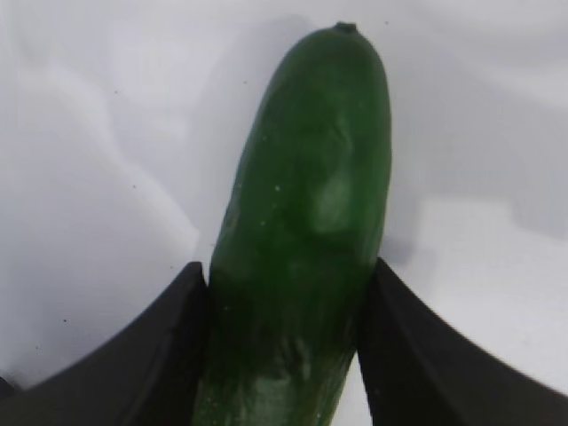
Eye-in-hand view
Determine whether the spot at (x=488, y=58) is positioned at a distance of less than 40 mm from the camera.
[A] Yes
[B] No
[B] No
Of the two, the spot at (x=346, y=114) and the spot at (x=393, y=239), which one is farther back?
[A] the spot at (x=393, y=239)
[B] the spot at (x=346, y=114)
[A] the spot at (x=393, y=239)
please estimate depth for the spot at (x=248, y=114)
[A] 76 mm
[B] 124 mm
[B] 124 mm
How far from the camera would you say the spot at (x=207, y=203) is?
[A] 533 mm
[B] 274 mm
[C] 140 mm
[C] 140 mm
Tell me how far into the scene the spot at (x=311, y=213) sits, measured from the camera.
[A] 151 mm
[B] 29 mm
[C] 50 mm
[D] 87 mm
[D] 87 mm
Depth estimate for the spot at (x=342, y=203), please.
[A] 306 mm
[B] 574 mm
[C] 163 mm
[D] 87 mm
[D] 87 mm
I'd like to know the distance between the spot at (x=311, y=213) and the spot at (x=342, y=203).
7 mm
